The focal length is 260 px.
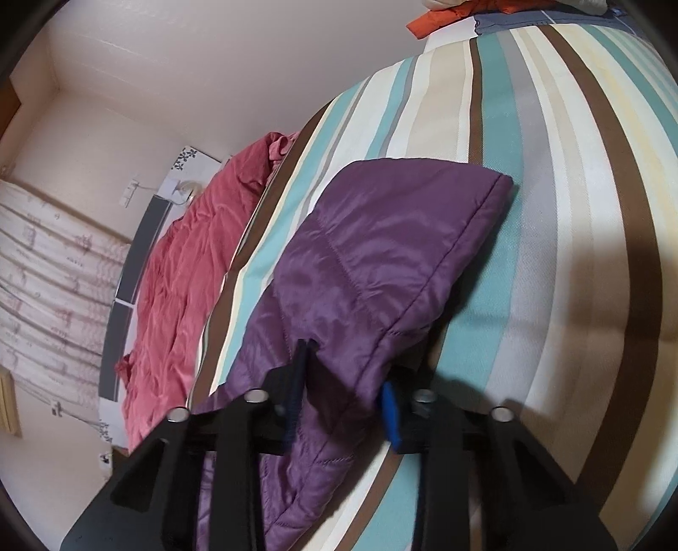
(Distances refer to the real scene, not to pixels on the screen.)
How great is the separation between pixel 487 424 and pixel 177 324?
0.66 metres

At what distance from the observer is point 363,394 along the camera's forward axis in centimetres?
9.2

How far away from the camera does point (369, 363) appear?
0.09 metres

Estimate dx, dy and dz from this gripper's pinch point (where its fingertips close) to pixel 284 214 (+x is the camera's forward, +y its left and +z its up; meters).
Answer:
(0.125, 0.056, 0.107)

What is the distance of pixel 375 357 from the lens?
92mm

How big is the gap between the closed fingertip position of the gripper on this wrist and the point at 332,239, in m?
0.06

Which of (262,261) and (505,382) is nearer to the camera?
(505,382)

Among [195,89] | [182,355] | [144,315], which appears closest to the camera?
[182,355]

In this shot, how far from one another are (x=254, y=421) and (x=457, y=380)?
0.07 metres

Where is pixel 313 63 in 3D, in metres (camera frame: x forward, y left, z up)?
(0.776, 0.104, 0.898)

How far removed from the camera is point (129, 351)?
63.09 inches

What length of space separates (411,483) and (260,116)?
167.5 centimetres

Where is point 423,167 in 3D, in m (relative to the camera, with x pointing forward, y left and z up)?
(0.116, -0.042, 0.058)

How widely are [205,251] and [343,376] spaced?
52.2 cm

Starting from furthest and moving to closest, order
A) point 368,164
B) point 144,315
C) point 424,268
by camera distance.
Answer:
point 144,315
point 368,164
point 424,268

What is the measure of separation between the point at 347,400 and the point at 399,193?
97 mm

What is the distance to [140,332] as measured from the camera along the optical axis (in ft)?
4.60

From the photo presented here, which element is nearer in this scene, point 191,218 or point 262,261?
point 262,261

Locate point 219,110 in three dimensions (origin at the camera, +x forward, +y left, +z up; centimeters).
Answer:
(125.8, 76.4, 110.3)

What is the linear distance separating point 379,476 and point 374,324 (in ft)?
0.23

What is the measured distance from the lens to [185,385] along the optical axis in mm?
413

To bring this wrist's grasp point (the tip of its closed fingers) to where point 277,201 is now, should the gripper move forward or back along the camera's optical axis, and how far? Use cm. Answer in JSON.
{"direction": "forward", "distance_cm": 16.7}

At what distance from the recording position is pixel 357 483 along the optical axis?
97 mm

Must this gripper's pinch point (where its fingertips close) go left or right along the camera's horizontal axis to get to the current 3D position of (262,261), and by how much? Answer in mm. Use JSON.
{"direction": "left", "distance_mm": 75}

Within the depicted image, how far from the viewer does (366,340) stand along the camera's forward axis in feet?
0.32

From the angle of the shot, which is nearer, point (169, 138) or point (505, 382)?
point (505, 382)

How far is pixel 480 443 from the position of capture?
58mm
